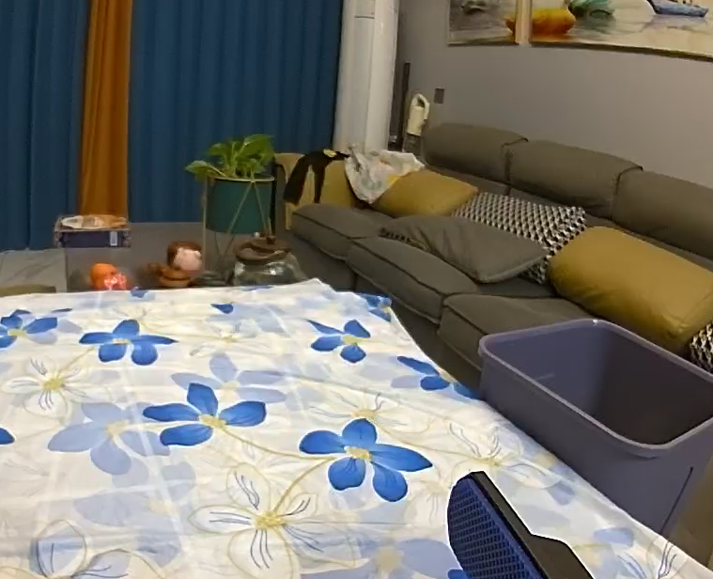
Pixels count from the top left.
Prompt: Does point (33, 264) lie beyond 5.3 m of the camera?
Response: no

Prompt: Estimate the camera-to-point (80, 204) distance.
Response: 2.99 m

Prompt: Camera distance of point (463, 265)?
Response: 2.02 m

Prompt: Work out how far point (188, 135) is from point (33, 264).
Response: 1.19 m

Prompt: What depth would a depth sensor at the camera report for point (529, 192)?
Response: 2.52 m

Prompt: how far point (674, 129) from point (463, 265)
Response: 1.10 m

